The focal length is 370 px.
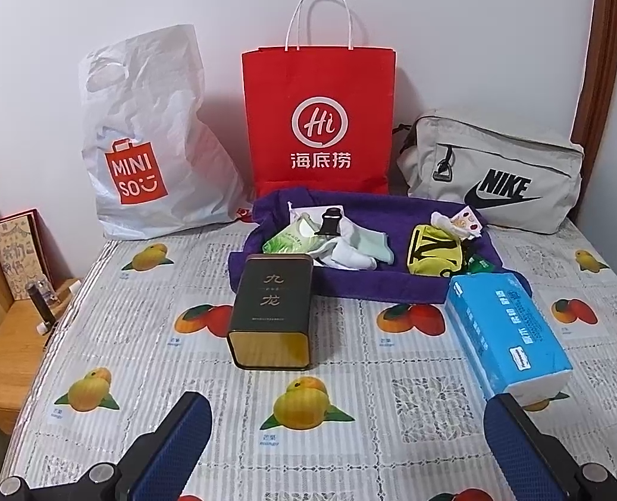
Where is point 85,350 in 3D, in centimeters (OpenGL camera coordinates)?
(-28.7, -11.5, -39.0)

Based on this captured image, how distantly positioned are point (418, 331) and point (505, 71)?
1.889ft

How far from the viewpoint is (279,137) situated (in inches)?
22.12

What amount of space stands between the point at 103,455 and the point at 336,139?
0.53m

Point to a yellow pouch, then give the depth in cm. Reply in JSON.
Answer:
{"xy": [434, 252], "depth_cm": 47.7}

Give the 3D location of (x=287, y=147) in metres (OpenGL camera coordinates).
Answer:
(-0.036, 0.166, -0.571)

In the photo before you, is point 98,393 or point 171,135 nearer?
point 98,393

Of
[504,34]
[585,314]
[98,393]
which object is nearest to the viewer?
[98,393]

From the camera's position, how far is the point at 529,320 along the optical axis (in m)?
0.33

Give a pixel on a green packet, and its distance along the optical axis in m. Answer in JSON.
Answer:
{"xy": [288, 240], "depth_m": 0.483}

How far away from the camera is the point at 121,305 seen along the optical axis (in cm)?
45.4

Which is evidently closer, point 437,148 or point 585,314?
point 585,314

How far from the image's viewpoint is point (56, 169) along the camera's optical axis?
65.8 cm

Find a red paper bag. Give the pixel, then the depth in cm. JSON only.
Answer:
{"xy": [318, 121], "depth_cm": 54.2}

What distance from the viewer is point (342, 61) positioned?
1.599 ft

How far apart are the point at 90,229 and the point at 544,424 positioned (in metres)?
0.91

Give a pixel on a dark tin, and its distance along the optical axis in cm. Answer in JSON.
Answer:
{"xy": [273, 311], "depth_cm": 35.1}

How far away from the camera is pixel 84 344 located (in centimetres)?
39.7

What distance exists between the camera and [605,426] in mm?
263

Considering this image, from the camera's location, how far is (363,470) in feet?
0.89

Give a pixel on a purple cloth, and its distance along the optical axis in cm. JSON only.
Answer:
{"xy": [372, 287], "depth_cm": 43.9}

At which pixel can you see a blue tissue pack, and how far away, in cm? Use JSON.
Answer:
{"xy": [509, 335], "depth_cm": 31.6}

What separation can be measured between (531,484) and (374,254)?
0.42 meters
